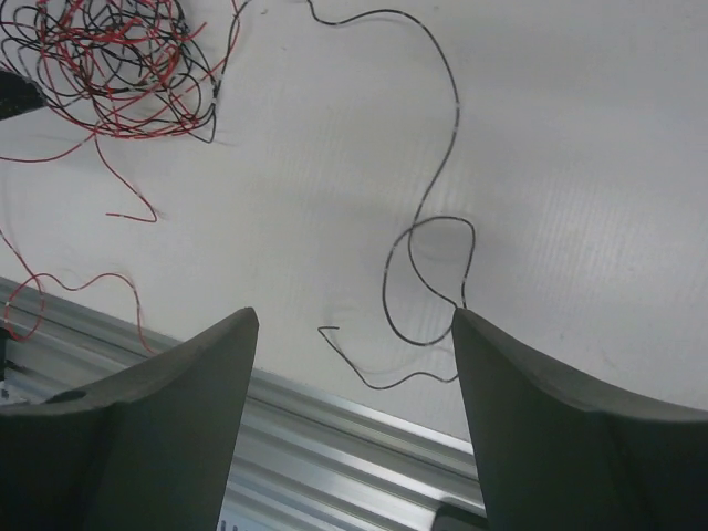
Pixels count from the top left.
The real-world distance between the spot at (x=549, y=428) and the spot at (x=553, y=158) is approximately 0.22 metres.
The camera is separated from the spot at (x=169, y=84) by 0.31 metres.
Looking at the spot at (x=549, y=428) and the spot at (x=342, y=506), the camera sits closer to the spot at (x=549, y=428).
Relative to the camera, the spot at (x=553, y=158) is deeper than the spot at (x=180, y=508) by 0.17 metres.
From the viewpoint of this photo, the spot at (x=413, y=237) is 0.28 metres away.
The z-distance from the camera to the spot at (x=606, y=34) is 0.24 metres.
